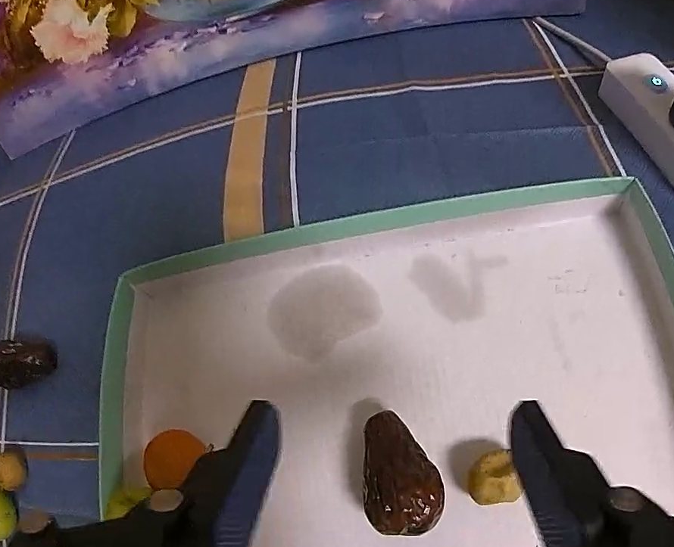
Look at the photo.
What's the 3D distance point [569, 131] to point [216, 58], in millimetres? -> Around 278 mm
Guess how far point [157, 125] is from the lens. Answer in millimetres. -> Around 348 mm
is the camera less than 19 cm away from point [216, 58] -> Nope
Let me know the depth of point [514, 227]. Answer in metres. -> Around 0.229 m
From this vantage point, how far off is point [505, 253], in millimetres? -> Around 227 mm
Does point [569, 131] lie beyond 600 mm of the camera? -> Nope
